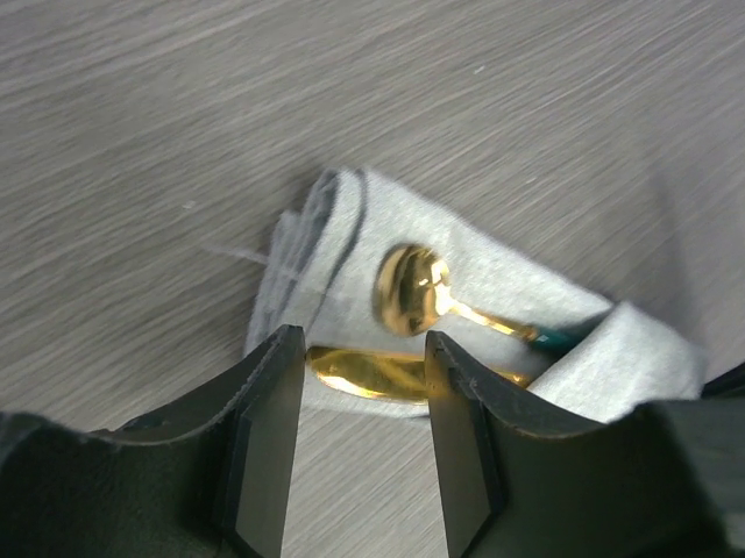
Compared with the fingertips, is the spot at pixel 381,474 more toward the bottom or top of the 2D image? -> bottom
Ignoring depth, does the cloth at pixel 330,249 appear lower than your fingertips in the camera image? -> no
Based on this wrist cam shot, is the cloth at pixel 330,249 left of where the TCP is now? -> yes
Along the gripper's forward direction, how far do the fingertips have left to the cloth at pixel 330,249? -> 4.4 centimeters
